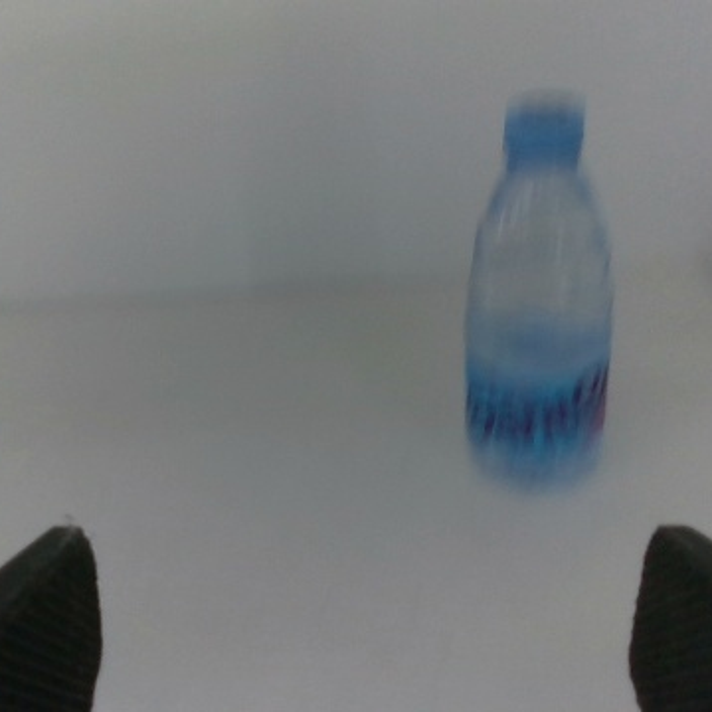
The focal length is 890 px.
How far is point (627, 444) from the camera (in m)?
0.44
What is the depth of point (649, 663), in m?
0.11
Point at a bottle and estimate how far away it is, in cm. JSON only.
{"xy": [540, 283], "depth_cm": 37.6}
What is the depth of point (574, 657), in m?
0.33
